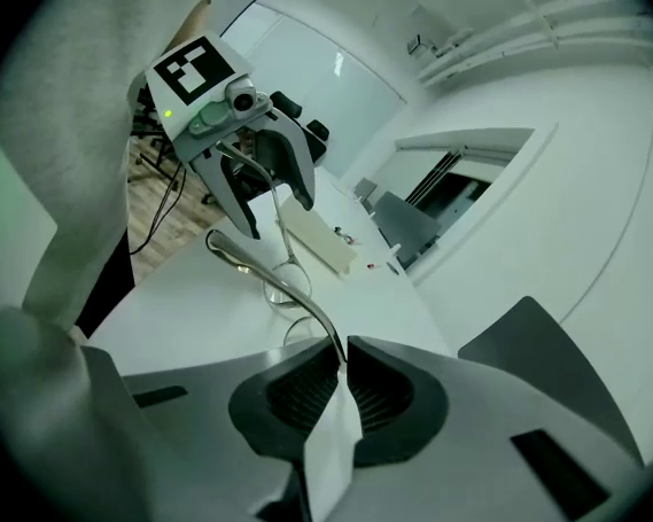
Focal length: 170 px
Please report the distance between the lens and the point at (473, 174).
90 centimetres

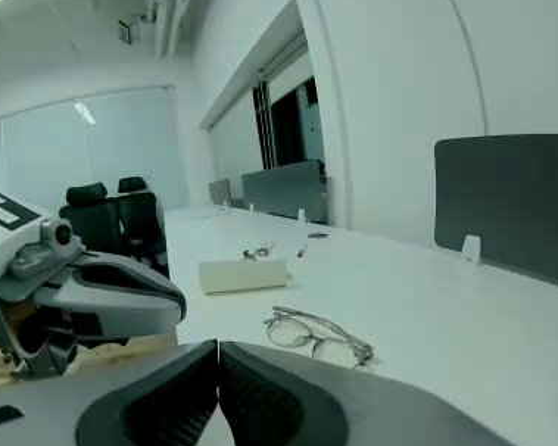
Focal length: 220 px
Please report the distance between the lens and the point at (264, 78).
150 centimetres

